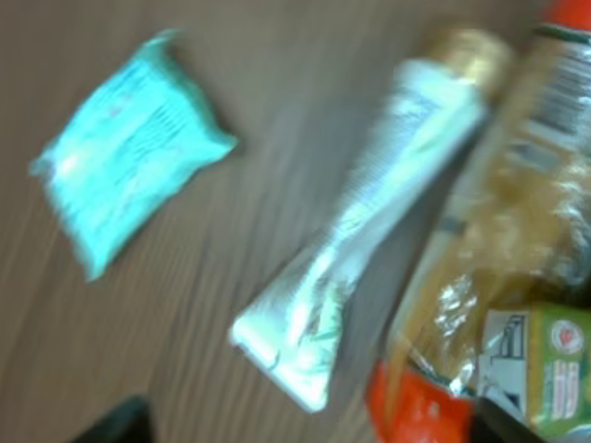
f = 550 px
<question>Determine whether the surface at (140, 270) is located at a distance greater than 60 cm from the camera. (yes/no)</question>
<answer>No</answer>
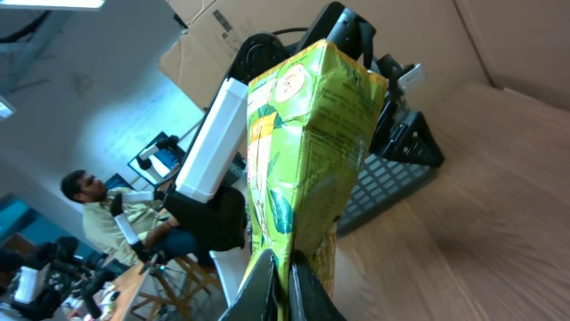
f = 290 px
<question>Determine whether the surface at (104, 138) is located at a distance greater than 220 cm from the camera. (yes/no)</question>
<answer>Yes</answer>
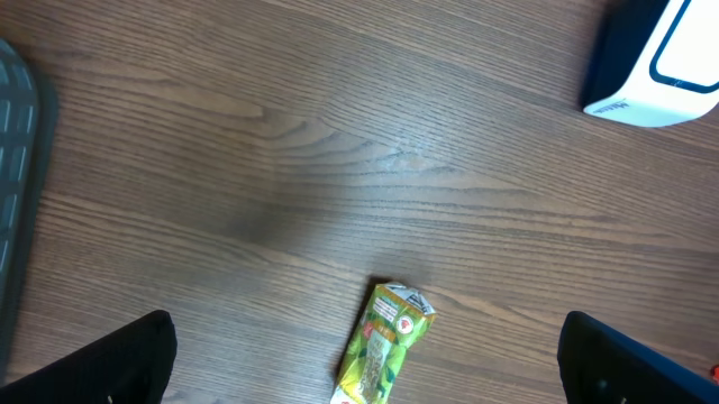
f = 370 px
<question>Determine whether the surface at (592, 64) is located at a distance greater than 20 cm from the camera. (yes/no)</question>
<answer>Yes</answer>
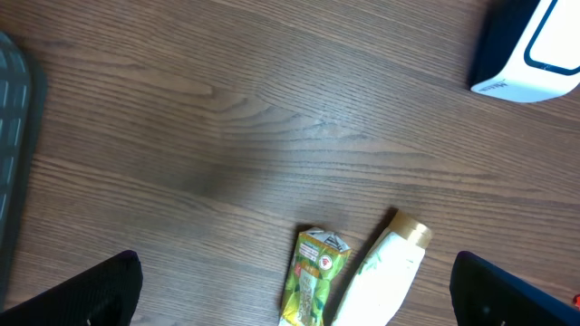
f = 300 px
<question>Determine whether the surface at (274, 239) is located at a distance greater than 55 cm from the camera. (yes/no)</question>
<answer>No</answer>
